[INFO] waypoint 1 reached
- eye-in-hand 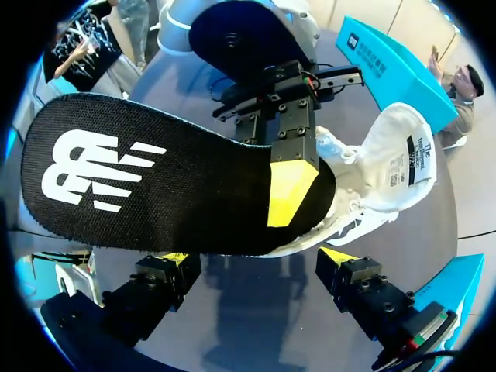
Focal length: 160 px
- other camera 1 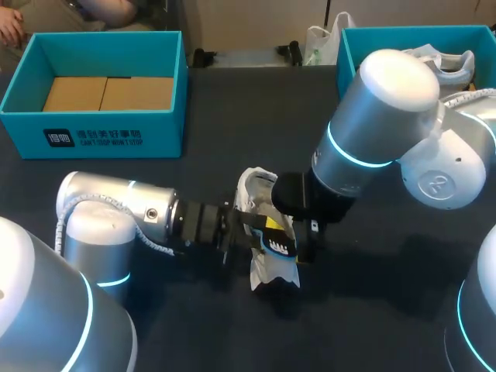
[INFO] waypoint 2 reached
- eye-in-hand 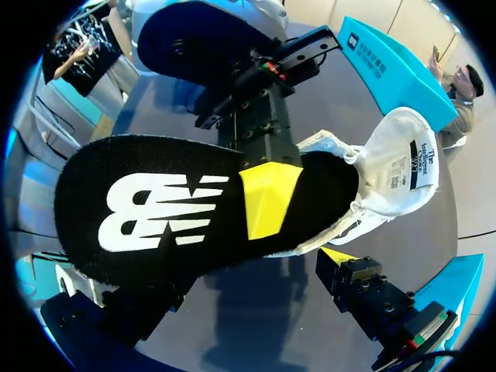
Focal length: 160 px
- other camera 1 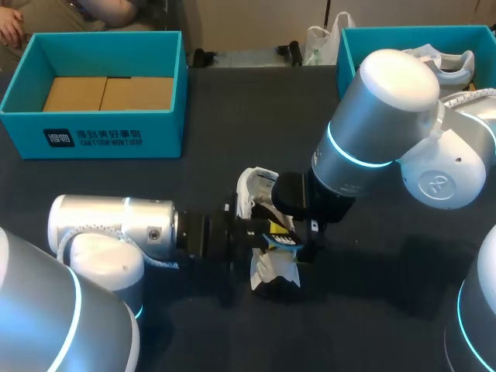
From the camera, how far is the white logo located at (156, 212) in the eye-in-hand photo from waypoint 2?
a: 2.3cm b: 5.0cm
b
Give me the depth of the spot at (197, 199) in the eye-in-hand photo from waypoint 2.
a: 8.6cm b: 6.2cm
b
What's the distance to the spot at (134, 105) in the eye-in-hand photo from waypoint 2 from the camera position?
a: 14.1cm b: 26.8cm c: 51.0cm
b
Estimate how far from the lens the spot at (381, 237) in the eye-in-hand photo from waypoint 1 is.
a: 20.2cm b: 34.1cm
a
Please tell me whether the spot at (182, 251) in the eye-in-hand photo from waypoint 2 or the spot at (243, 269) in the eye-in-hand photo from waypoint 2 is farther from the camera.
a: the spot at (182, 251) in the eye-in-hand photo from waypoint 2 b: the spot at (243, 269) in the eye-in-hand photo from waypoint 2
b
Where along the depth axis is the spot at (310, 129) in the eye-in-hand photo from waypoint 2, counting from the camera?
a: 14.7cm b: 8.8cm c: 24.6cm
c
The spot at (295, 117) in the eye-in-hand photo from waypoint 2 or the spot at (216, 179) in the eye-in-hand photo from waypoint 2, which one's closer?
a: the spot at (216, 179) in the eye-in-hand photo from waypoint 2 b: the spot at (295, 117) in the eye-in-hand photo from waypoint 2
a
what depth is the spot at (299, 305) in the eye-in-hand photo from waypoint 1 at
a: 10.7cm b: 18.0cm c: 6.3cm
b
